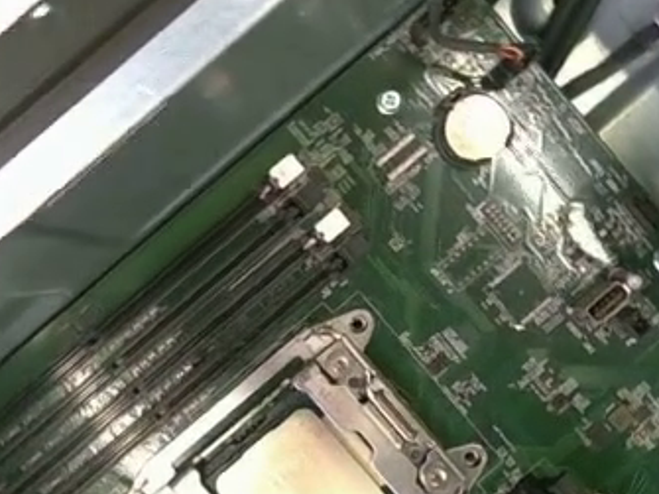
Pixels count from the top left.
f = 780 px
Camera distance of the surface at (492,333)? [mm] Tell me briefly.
Somewhere near 252 mm.
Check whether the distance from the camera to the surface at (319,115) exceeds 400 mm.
no
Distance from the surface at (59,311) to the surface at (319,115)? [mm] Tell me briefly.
Close to 103 mm.
